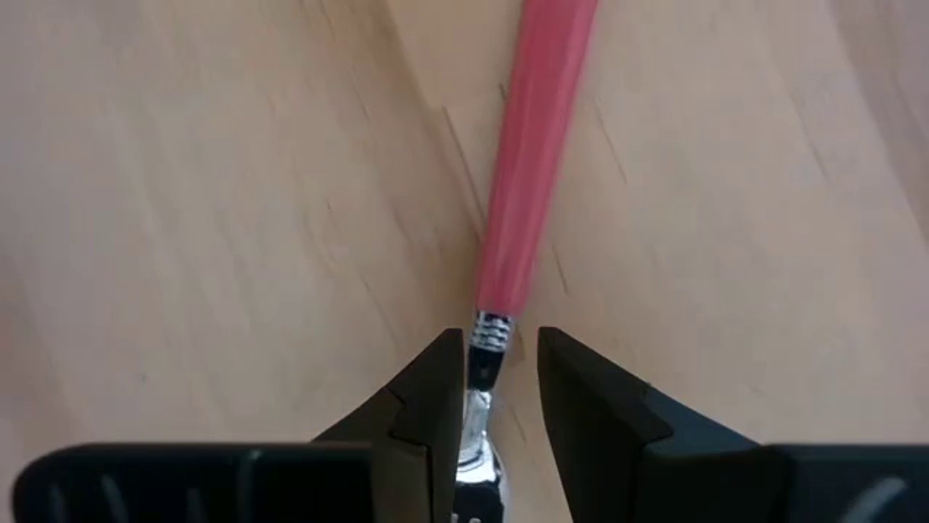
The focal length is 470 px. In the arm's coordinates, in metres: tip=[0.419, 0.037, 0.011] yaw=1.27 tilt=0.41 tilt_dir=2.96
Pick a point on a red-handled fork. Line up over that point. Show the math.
Red-handled fork: at (536, 160)
Going straight down, the gripper lands at: (505, 341)
Error right in the image ≈ 0.008 m
Error up in the image ≈ 0.044 m
Image right, in the arm's axes = (cos(yaw), sin(yaw)) = (cos(1.27), sin(1.27)) = (0.296, 0.955)
Image up, in the arm's axes = (-sin(yaw), cos(yaw)) = (-0.955, 0.296)
Move = error right * image right + error up * image up = 0.008 * (0.296, 0.955) + 0.044 * (-0.955, 0.296) = (-0.040, 0.021) m
Target = tip + move = (0.419, 0.037) + (-0.040, 0.021) = (0.379, 0.058) m
Distance to move = sqrt((-0.040)^2 + 0.021^2) = 0.045 m
Lined up before moving (within 0.02 m)? 0.045 >= 0.02, so no
